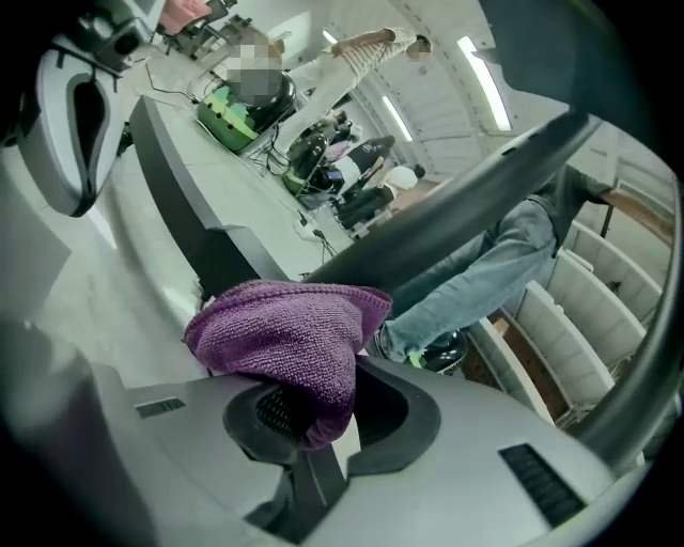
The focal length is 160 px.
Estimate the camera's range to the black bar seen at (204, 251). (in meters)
0.124 m
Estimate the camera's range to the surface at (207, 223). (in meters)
0.124 m
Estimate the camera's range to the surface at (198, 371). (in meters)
0.137 m
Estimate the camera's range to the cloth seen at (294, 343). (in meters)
0.074 m
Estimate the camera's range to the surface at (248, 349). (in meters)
0.071 m
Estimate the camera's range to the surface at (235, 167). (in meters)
0.509 m
